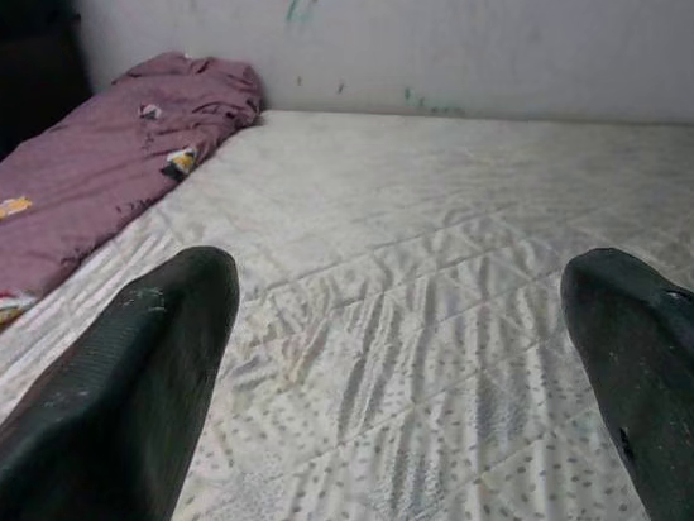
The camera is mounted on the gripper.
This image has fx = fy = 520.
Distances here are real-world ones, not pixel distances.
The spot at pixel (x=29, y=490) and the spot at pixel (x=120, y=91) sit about 1.444 metres from each other.
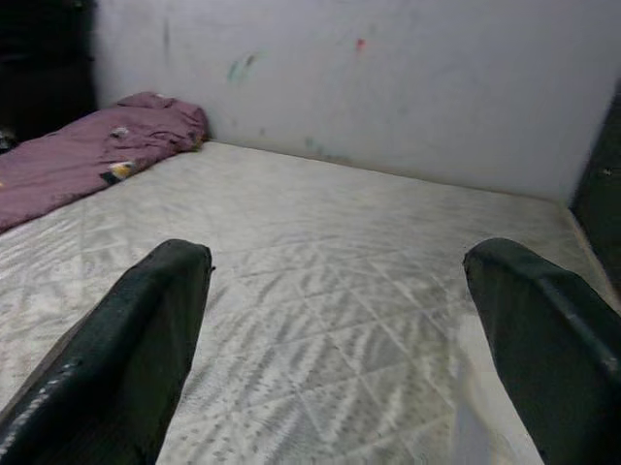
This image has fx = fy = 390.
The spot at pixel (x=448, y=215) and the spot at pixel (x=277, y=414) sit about 0.698 metres from each other.
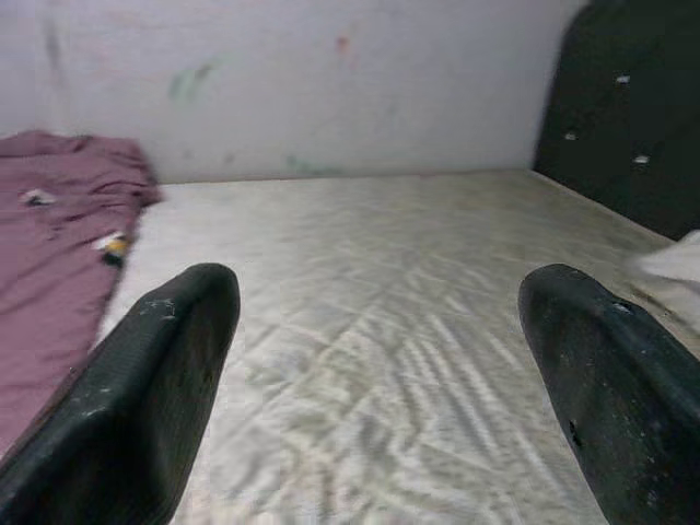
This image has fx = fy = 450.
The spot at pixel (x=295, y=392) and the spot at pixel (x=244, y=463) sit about 0.116 metres from each other.
